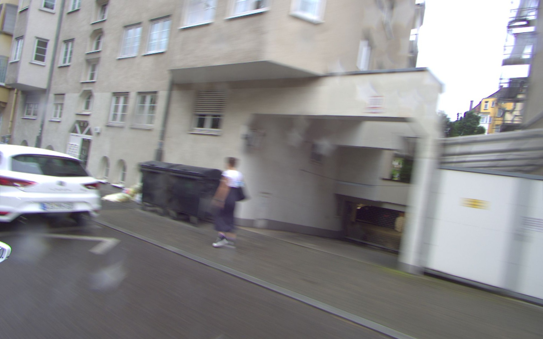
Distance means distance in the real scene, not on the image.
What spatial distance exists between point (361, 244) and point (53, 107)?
18141 mm

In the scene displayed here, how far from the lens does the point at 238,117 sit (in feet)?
25.8

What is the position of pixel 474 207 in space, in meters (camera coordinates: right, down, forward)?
(3.67, 0.53, 5.08)

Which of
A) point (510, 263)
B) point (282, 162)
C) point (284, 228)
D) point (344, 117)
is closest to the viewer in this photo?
point (510, 263)

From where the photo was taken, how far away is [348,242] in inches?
613

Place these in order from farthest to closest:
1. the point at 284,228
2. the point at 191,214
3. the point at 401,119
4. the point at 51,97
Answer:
the point at 51,97 > the point at 284,228 > the point at 191,214 > the point at 401,119

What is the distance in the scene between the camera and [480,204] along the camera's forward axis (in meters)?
5.03

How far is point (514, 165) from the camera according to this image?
30.4 ft

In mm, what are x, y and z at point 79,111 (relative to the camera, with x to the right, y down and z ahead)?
(-9003, -2966, 13033)

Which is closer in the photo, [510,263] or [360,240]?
[510,263]

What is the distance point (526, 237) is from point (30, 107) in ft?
74.0

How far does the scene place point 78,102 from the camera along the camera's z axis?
42.6 feet

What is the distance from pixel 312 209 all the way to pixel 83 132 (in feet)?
38.9

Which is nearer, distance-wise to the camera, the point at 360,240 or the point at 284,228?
the point at 284,228

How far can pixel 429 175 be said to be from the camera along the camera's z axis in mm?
5382

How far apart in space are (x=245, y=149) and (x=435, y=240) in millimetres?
5098

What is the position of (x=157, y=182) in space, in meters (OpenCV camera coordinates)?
(-3.20, 0.13, 7.75)

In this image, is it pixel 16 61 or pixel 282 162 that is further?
pixel 16 61

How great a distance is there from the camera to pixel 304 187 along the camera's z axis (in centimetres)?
1166

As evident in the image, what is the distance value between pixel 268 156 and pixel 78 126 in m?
9.77

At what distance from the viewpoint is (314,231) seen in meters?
13.3

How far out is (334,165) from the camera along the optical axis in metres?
14.4

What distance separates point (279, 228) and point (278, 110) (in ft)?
15.2
